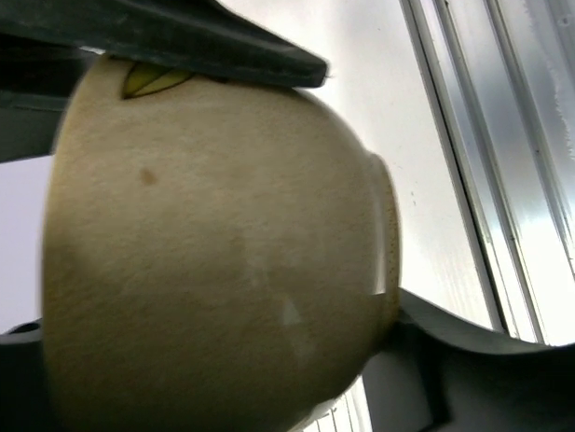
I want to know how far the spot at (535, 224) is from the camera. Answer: Roughly 24.2 cm
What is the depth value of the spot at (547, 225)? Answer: Roughly 23.8 cm
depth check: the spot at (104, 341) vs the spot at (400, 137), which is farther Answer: The spot at (400, 137)
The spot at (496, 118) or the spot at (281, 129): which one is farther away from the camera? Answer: The spot at (496, 118)
